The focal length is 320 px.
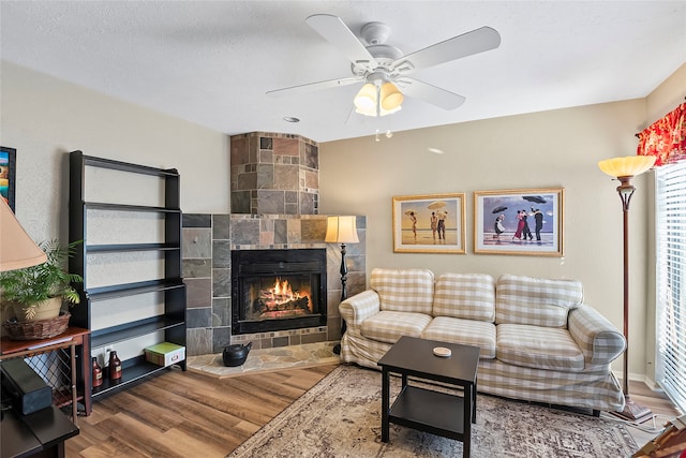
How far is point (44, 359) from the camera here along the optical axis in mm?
2475

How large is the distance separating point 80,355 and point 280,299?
1896 millimetres

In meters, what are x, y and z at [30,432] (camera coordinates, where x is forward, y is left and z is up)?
(1.12, 1.09, -0.71)

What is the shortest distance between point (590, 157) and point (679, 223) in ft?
3.02

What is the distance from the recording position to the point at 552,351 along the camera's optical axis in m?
2.39

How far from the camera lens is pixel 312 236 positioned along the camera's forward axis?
3.84 m

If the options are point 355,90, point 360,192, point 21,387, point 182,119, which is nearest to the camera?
point 21,387

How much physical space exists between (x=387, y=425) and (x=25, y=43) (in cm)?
332

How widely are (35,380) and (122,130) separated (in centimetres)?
228

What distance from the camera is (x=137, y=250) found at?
9.32 feet

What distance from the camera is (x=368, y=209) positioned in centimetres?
411

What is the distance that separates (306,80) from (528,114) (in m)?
2.33

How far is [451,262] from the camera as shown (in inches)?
144

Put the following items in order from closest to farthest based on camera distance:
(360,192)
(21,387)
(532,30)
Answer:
(21,387) < (532,30) < (360,192)

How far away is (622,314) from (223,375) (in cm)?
375

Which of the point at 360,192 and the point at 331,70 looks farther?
the point at 360,192

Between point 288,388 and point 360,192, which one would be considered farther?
point 360,192

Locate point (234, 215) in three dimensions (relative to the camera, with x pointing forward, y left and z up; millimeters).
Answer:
(3514, 1185, 152)

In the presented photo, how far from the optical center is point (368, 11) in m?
1.71

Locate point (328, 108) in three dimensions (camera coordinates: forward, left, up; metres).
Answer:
(3.12, 0.14, 1.16)

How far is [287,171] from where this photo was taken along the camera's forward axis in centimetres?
400

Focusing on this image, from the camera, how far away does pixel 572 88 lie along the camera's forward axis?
2.68m

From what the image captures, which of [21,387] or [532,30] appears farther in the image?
[532,30]
